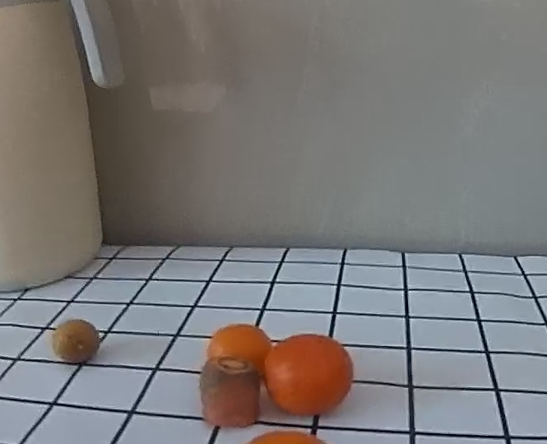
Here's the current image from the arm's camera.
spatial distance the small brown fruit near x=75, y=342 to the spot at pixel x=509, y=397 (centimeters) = 24.6
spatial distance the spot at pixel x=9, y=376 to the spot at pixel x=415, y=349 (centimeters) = 24.5
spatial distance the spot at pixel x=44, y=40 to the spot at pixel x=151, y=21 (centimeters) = 9.9
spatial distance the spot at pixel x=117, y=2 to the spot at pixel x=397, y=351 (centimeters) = 36.1
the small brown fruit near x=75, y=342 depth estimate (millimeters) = 338
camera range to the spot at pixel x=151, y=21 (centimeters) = 48.8
